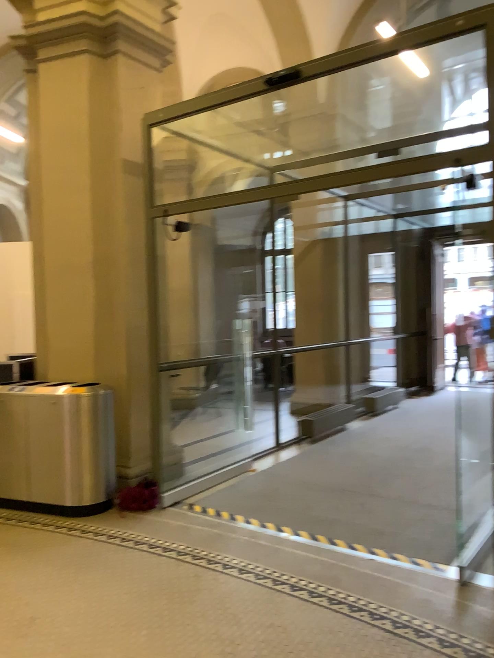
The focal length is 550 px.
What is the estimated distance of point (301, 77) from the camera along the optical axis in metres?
3.80

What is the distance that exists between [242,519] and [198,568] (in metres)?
0.84

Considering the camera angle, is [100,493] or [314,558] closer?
[314,558]

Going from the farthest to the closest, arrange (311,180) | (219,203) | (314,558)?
(219,203) → (311,180) → (314,558)

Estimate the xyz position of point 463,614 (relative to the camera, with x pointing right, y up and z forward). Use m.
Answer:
(1.11, -1.48, 2.83)

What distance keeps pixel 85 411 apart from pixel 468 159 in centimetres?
326

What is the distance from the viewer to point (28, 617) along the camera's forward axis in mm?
2893

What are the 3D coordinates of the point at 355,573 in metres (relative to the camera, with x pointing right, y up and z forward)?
(0.64, -1.46, 3.26)

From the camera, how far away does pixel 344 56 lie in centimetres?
354

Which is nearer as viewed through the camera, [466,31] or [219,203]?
[466,31]

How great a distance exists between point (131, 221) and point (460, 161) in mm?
2914

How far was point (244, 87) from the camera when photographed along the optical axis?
4.17 metres

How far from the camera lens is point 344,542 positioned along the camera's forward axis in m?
3.72

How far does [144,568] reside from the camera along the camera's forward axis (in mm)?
3396

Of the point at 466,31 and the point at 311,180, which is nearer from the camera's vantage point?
the point at 466,31

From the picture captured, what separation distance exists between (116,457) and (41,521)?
89 centimetres

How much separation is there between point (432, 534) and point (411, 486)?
3.20 ft

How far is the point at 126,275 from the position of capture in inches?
195

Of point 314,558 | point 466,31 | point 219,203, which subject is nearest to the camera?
point 466,31

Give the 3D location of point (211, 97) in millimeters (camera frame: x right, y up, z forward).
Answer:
(-291, 1801, 4305)

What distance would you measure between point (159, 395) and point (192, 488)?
925 millimetres

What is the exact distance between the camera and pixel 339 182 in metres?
3.66

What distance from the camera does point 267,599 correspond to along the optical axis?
2.99 meters
